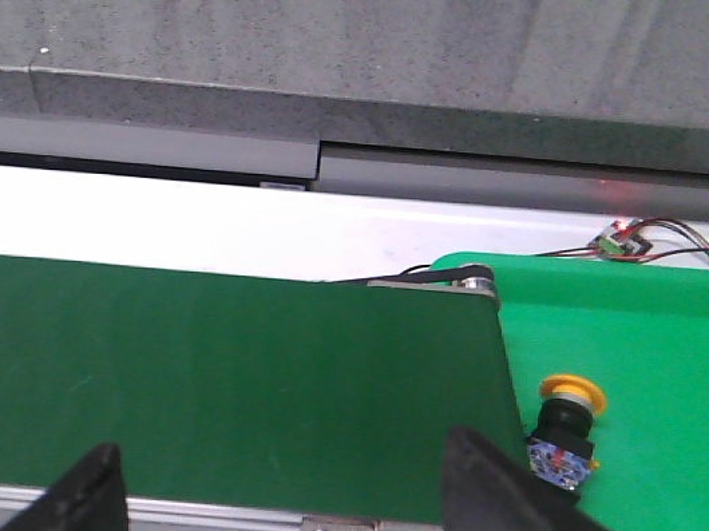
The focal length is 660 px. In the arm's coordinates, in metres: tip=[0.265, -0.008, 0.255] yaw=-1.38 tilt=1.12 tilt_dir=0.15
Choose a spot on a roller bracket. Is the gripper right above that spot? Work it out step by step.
Roller bracket: pixel (478, 285)
Spot straight below the gripper: below the picture
Error right in the picture ≈ 0.132 m
Error up in the picture ≈ 0.228 m
Picture right, in the arm's axes = (cos(yaw), sin(yaw)) = (cos(-1.38), sin(-1.38)) = (0.190, -0.982)
Picture up, in the arm's axes = (-sin(yaw), cos(yaw)) = (0.982, 0.190)
Move = error right · picture right + error up · picture up = 0.132 · (0.190, -0.982) + 0.228 · (0.982, 0.190) = (0.249, -0.086) m
Goal = tip + move = (0.265, -0.008) + (0.249, -0.086) = (0.514, -0.094) m
Length of the move = √(0.249² + (-0.086)²) = 0.263 m
Lined up (within 0.02 m)? 0.263 ≥ 0.02, so no
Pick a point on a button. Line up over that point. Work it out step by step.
Button: pixel (565, 421)
Spot straight below the gripper: below the picture
Error right in the picture ≈ 0.177 m
Error up in the picture ≈ 0.157 m
Picture right, in the arm's axes = (cos(yaw), sin(yaw)) = (cos(-1.38), sin(-1.38)) = (0.190, -0.982)
Picture up, in the arm's axes = (-sin(yaw), cos(yaw)) = (0.982, 0.190)
Move = error right · picture right + error up · picture up = 0.177 · (0.190, -0.982) + 0.157 · (0.982, 0.190) = (0.188, -0.144) m
Goal = tip + move = (0.265, -0.008) + (0.188, -0.144) = (0.453, -0.152) m
Length of the move = √(0.188² + (-0.144)²) = 0.237 m
Lined up to begin with (within 0.02 m)? 0.237 ≥ 0.02, so no
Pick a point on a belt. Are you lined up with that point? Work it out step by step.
Belt: pixel (162, 363)
Spot straight below the gripper: below the picture
Error right in the picture ≈ -0.052 m
Error up in the picture ≈ 0.163 m
Picture right, in the arm's axes = (cos(yaw), sin(yaw)) = (cos(-1.38), sin(-1.38)) = (0.190, -0.982)
Picture up, in the arm's axes = (-sin(yaw), cos(yaw)) = (0.982, 0.190)
Move = error right · picture right + error up · picture up = -0.052 · (0.190, -0.982) + 0.163 · (0.982, 0.190) = (0.150, 0.082) m
Goal = tip + move = (0.265, -0.008) + (0.150, 0.082) = (0.415, 0.074) m
Length of the move = √(0.150² + 0.082²) = 0.171 m
Lined up (within 0.02 m)? 0.171 ≥ 0.02, so no
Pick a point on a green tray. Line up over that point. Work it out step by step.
Green tray: pixel (629, 348)
Spot straight below the gripper: below the picture
Error right in the picture ≈ 0.258 m
Error up in the picture ≈ 0.238 m
Picture right, in the arm's axes = (cos(yaw), sin(yaw)) = (cos(-1.38), sin(-1.38)) = (0.190, -0.982)
Picture up, in the arm's axes = (-sin(yaw), cos(yaw)) = (0.982, 0.190)
Move = error right · picture right + error up · picture up = 0.258 · (0.190, -0.982) + 0.238 · (0.982, 0.190) = (0.283, -0.208) m
Goal = tip + move = (0.265, -0.008) + (0.283, -0.208) = (0.548, -0.216) m
Length of the move = √(0.283² + (-0.208)²) = 0.351 m
Lined up to begin with (within 0.02 m)? 0.351 ≥ 0.02, so no
